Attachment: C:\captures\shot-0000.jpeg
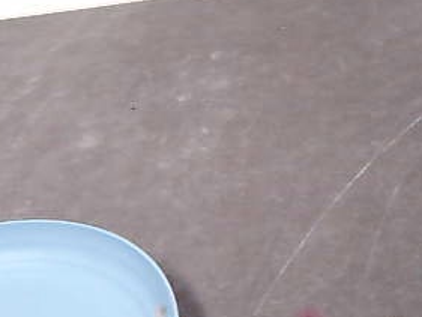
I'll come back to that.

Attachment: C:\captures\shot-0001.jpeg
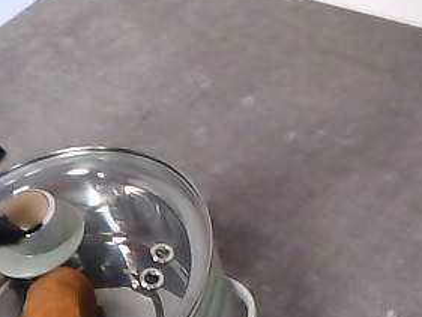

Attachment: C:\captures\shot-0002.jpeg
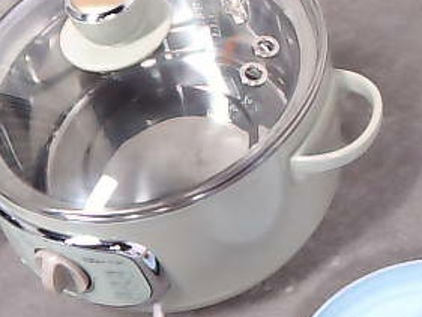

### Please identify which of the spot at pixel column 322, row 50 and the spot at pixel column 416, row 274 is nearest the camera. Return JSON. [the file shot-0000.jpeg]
{"estimate": "spot at pixel column 416, row 274"}

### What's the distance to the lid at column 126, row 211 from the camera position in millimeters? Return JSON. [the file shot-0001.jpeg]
{"estimate_mm": 561}

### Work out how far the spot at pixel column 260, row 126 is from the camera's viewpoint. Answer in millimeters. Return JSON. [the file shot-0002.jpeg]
{"estimate_mm": 508}

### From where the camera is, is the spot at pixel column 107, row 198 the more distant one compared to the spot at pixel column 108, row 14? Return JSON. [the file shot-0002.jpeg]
{"estimate": true}

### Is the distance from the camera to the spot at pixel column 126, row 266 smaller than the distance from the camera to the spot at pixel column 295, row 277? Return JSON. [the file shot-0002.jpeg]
{"estimate": true}

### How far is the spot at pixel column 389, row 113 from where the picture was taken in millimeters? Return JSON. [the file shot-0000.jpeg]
{"estimate_mm": 457}

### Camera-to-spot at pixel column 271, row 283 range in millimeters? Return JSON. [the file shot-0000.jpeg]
{"estimate_mm": 325}

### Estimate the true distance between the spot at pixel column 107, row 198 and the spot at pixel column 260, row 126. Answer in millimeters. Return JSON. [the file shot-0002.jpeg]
{"estimate_mm": 126}

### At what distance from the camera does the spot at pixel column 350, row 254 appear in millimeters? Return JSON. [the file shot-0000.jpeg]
{"estimate_mm": 336}

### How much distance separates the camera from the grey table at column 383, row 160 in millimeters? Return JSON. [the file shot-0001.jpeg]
{"estimate_mm": 694}

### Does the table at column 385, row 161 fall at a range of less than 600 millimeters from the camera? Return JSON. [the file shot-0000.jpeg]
{"estimate": true}

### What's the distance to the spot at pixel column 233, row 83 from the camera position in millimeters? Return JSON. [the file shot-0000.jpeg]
{"estimate_mm": 538}

